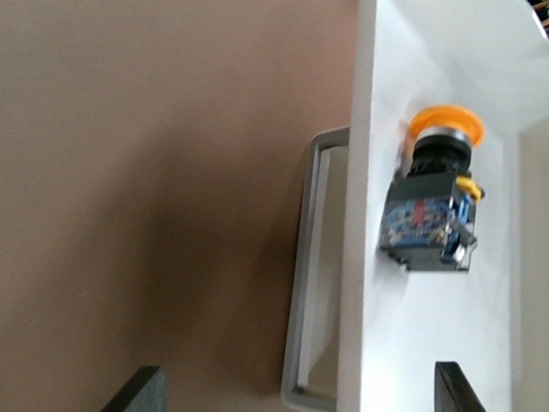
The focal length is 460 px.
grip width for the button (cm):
4.4
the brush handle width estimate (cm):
Not visible.
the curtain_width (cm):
Not in view.
